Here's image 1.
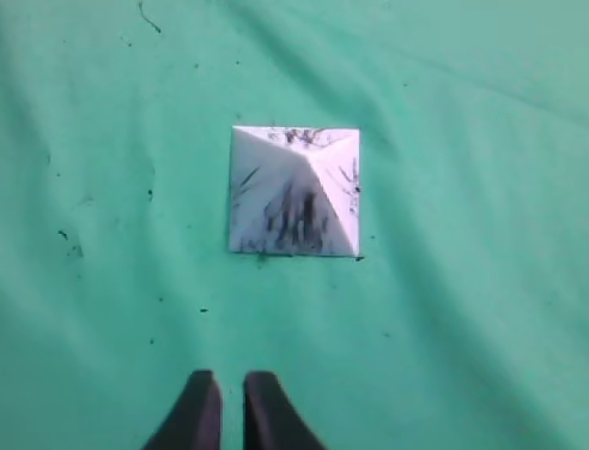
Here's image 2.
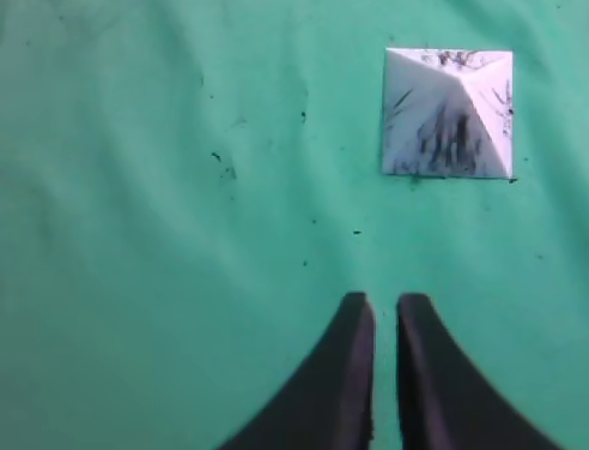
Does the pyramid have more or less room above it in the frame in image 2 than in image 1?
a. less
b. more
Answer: a. less
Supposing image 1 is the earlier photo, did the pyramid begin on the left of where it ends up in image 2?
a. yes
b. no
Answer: a. yes
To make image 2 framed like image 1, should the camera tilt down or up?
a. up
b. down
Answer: a. up
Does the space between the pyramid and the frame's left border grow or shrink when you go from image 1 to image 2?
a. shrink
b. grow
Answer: b. grow
